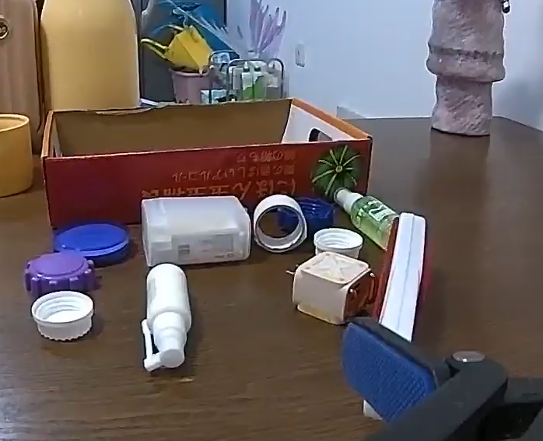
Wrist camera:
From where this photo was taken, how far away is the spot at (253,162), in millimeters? 553 millimeters.
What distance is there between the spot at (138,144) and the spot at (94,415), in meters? 0.494 meters.
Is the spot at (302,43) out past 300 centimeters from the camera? No.
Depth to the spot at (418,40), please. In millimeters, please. 1434 millimeters.
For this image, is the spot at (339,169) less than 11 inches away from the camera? No.
